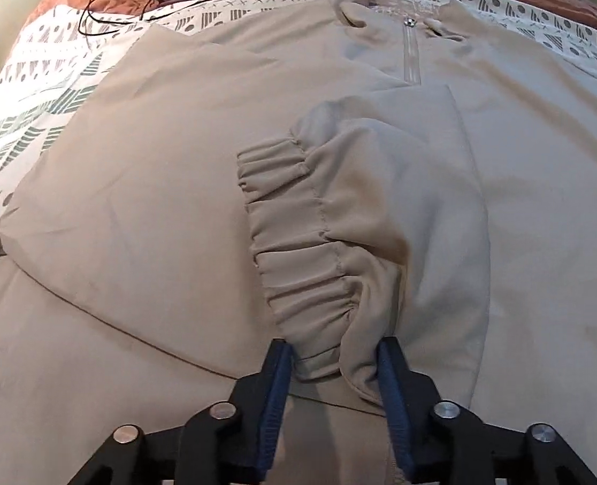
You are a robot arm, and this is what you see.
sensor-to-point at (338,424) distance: 11.0 cm
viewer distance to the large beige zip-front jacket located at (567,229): 14.1 cm
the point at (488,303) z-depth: 12.3 cm
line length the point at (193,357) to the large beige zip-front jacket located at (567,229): 20.8 cm
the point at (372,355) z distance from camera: 10.6 cm
